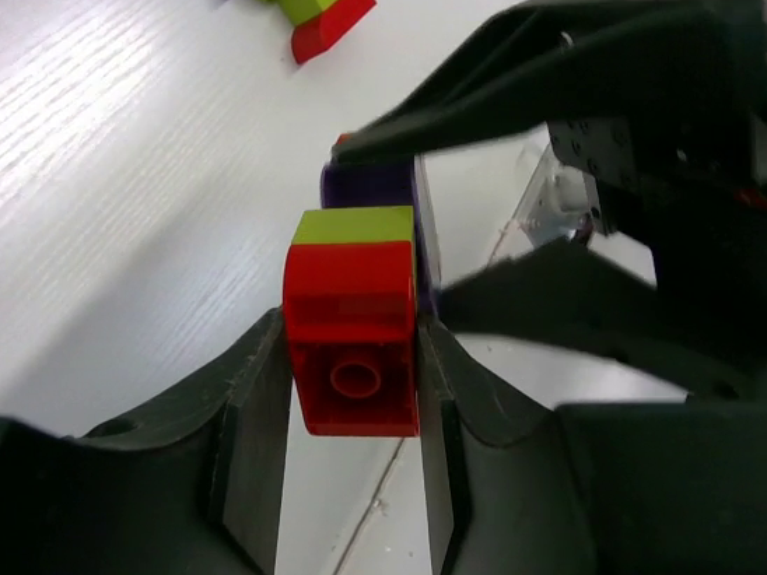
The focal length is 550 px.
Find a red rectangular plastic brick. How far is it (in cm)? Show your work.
Location: (349, 304)
Endpoints: (347, 245), (352, 433)
Size in pixels = sqrt((352 - 347)^2 + (433 - 245)^2) = 188 px
True size ≈ 5.0 cm
Distance = focal length * true size / size in pixels = 550 * 5.0 / 188 = 14.6 cm
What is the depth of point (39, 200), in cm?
25.5
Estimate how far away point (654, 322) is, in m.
0.167
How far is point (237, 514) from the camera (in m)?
0.082
